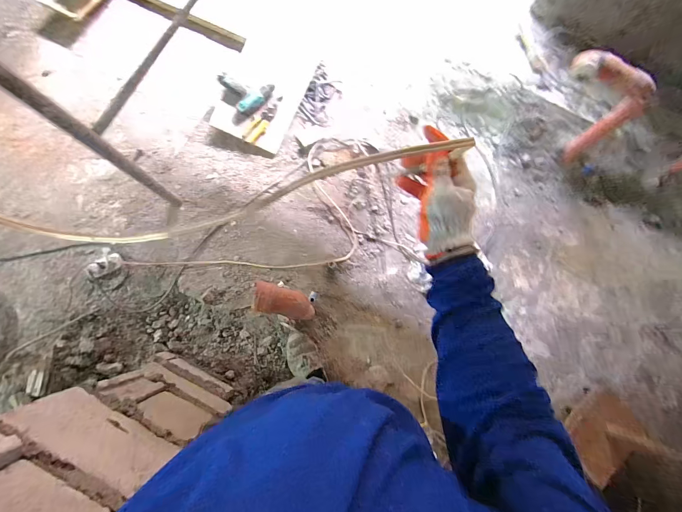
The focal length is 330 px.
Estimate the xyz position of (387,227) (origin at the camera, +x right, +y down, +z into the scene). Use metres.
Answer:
(0.203, -0.125, 1.427)

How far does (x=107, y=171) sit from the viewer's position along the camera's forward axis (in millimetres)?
1342

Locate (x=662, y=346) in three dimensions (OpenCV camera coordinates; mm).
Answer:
(1366, 386, 1388)

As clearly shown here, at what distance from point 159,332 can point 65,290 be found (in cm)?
36.0

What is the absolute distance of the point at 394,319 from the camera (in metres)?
1.34

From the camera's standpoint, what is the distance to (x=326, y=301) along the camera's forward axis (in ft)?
4.36

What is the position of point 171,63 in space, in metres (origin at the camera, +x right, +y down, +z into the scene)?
(-0.701, -0.796, 1.347)

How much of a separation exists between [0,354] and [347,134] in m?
1.50

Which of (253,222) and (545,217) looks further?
(545,217)

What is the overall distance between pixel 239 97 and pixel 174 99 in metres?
0.36

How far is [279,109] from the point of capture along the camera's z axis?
4.337ft

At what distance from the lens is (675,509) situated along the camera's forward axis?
1190 millimetres

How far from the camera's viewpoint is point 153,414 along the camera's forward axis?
0.79 meters

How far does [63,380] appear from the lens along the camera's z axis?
1119 mm

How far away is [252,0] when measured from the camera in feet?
4.57

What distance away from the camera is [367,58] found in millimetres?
1419

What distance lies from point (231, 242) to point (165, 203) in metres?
0.31

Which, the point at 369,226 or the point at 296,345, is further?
the point at 369,226

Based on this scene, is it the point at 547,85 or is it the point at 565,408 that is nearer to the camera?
the point at 565,408

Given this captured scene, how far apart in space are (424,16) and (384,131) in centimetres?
62.5

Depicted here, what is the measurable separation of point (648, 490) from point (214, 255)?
1.89m
